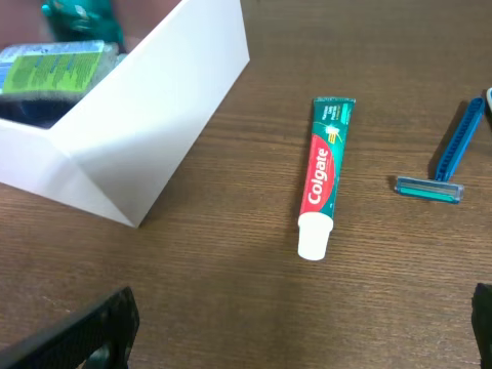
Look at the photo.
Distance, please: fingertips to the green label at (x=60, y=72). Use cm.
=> It's 25.2 centimetres.
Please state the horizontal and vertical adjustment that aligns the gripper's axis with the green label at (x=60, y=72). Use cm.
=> The gripper should go 17.2 centimetres to the left and 4.5 centimetres up.
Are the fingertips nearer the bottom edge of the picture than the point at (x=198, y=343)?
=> No.
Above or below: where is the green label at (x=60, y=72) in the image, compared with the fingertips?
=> The green label at (x=60, y=72) appears above the fingertips in the image.
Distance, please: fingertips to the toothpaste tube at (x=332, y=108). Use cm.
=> It's 19.1 centimetres.
